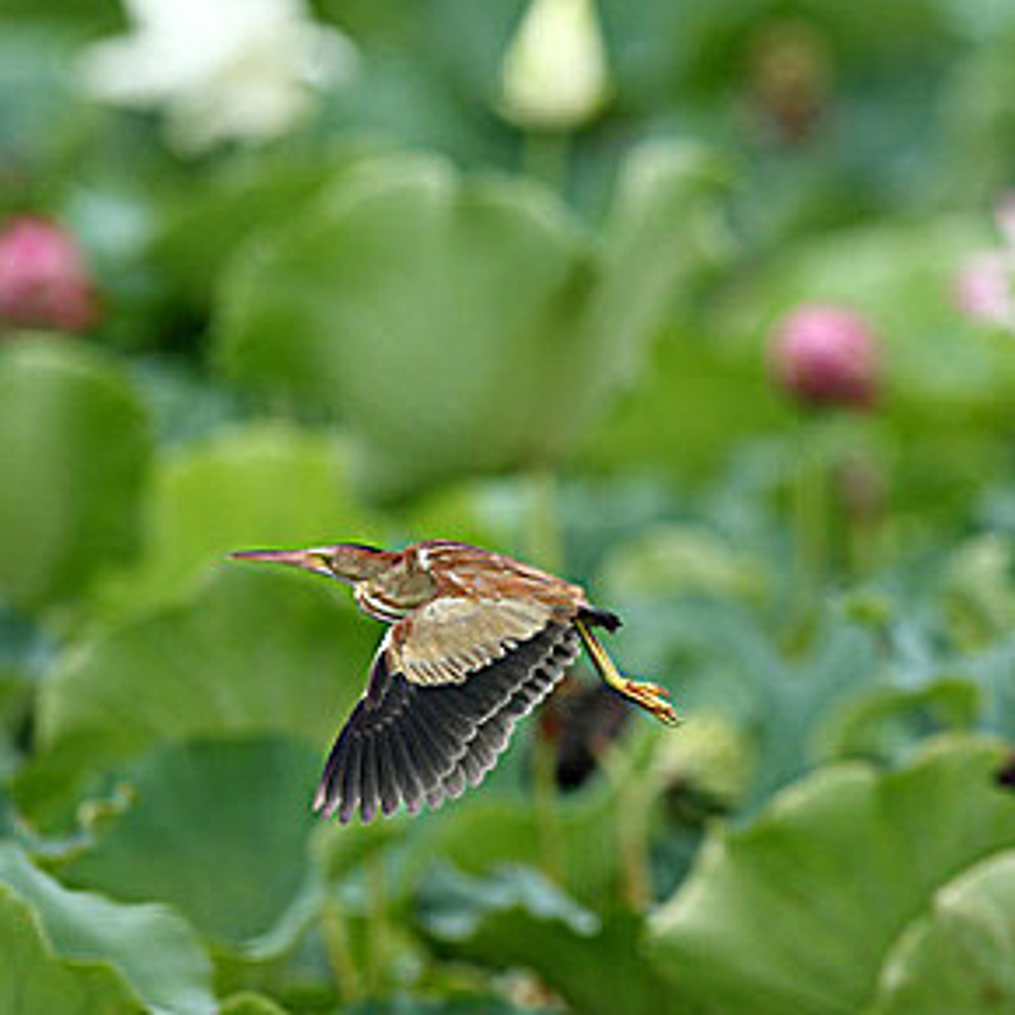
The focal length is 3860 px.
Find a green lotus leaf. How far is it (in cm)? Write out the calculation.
Position in the image: (463, 309)
Endpoints: (222, 358), (698, 260)
Apparent span = √((698 − 222)² + (358 − 260)²) = 486 px
Real span ≈ 35.3 cm
Distance = focal length × real span / apparent span = 3860 × 35.3 / 486 = 280.4 cm
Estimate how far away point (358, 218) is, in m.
2.79
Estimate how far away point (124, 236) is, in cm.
350.7
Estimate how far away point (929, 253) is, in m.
3.93
